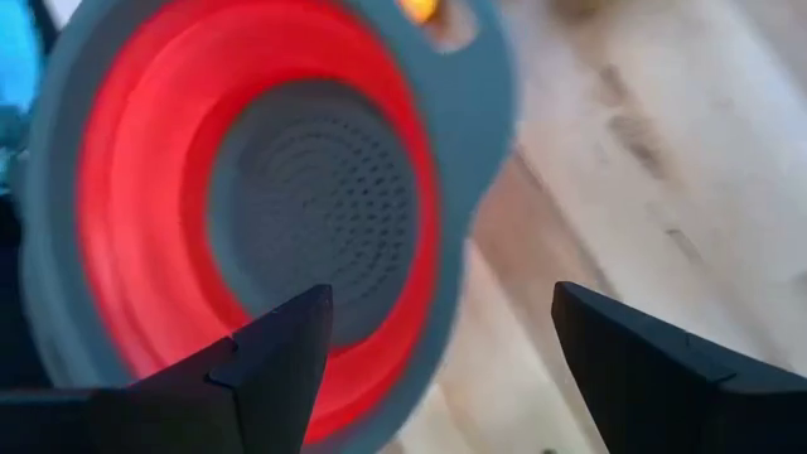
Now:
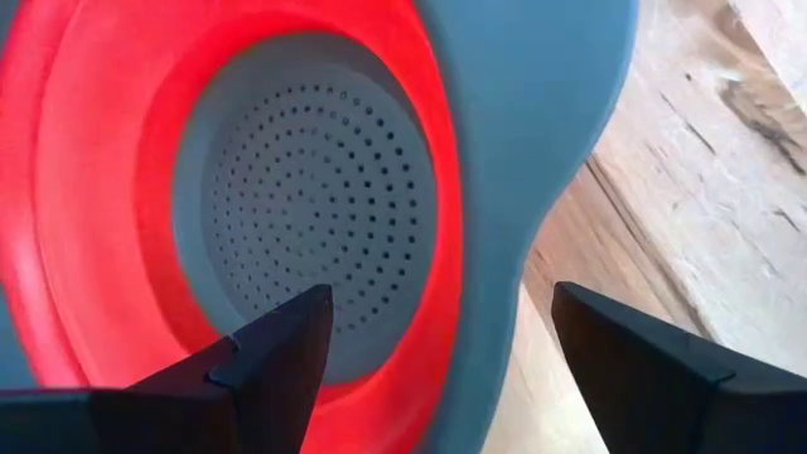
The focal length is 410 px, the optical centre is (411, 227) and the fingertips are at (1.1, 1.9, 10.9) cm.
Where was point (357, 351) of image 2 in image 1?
[357, 320]
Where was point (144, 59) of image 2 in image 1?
[189, 104]
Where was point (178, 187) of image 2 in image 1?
[213, 202]
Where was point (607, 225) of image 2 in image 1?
[538, 214]
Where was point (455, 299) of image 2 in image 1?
[432, 277]
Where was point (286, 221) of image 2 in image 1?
[301, 221]
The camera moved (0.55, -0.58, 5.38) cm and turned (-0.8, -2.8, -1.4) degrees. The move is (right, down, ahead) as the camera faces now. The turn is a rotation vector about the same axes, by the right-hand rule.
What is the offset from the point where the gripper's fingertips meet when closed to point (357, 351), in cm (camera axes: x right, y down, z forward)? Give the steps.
Same point in image 1: (357, 320)
Lens distortion: small
Without the rotation = (357, 320) rotated by (0.8, 2.8, 1.4) degrees = (375, 312)
Disparity in y = 312 - 351 = -39 px
Pixels from centre = 312 - 227 = 85 px
Depth = (focal length × move down - pixels from centre × move ahead) / disparity = (410 × (-0.58) - 85 × 5.38) / (-39) = (-237.8 - 457.3) / (-39) = -695.1 / (-39) = 17.8 cm
Right of the camera = (x - centre x) × depth / focal length = (357 - 411) × 17.8 / 410 = -2.3 cm
Down from the camera = (y - centre y) × depth / focal length = (351 - 227) × 17.8 / 410 = 5.4 cm
From the fingertips = (right, down, depth) - fingertips = (-2.3, 5.4, 17.8) - (1.1, 1.9, 10.9) = (-3.4, 3.5, 6.9) cm
If I closed now, would that point be between the fingertips? no
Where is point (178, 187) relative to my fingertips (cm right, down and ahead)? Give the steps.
Same point in image 1: (213, 202)
Lens distortion: small
Without the rotation = (213, 202) rotated by (0.8, 2.8, 1.4) degrees = (238, 192)
Disparity in x = 238 - 178 = 60 px
Pixels from centre = 238 - 411 = -173 px
Depth = (focal length × move right - pixels from centre × move ahead) / disparity = (410 × 0.55 - (-173) × 5.38) / 60 = (225.5 - (-930.74)) / 60 = 1156.24 / 60 = 19.3 cm
Right of the camera = (x - centre x) × depth / focal length = (178 - 411) × 19.3 / 410 = -11.0 cm
Down from the camera = (y - centre y) × depth / focal length = (187 - 227) × 19.3 / 410 = -1.9 cm
From the fingertips = (right, down, depth) - fingertips = (-11.0, -1.9, 19.3) - (1.1, 1.9, 10.9) = (-12.1, -3.8, 8.4) cm
If I closed now, would that point be between the fingertips? no
